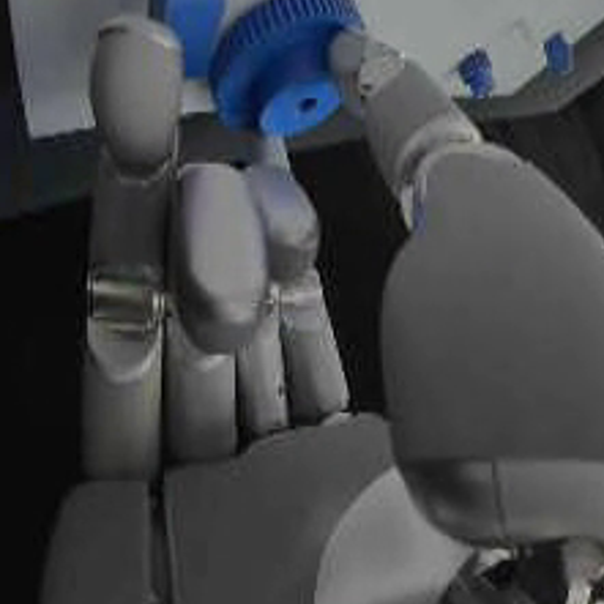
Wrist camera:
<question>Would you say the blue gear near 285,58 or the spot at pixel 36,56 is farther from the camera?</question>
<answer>blue gear near 285,58</answer>
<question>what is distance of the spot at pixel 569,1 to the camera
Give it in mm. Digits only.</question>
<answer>160</answer>
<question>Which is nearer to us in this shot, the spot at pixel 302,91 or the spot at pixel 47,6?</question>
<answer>spot at pixel 47,6</answer>
